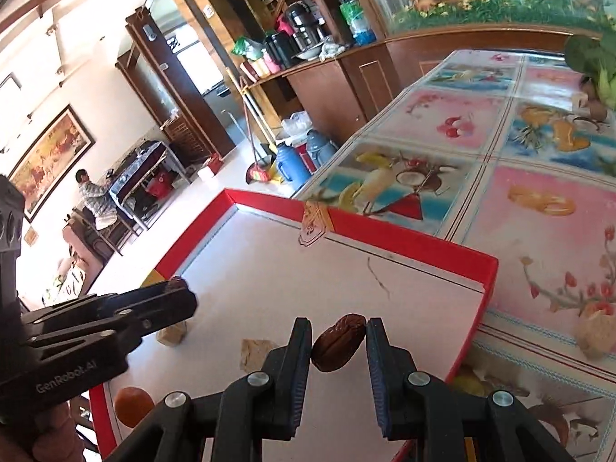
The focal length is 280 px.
**Calculate the distance from the brown nut at (337, 344) to the orange at (133, 403). No need to be exact.**
around 0.15 m

**Camera-to-orange at (133, 403) range? No need to be exact.**
around 0.13 m

**What's the physical length of the brown nut at (337, 344)? No need to be exact.**
around 0.03 m

